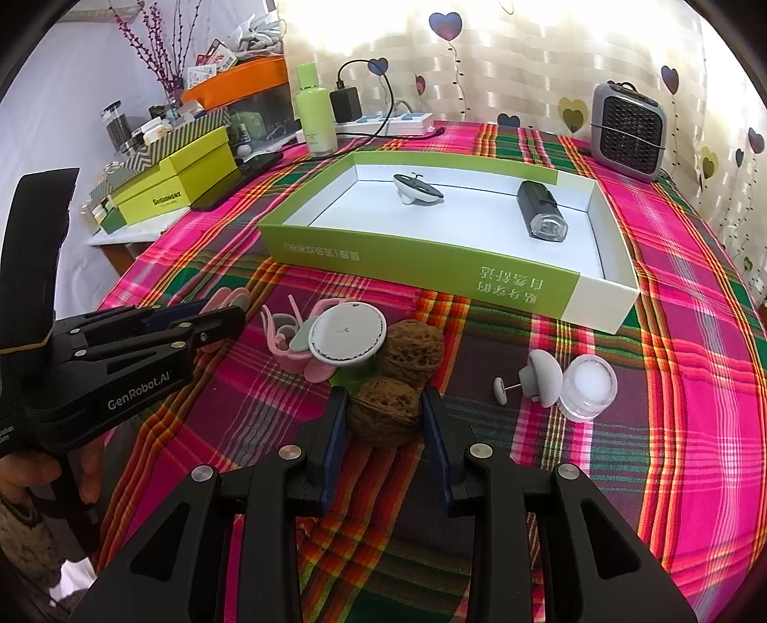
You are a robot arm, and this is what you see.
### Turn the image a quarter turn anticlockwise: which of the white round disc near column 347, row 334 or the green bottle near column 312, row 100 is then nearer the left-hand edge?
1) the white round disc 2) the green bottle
2

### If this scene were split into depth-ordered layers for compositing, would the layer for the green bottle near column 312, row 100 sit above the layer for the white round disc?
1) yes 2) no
2

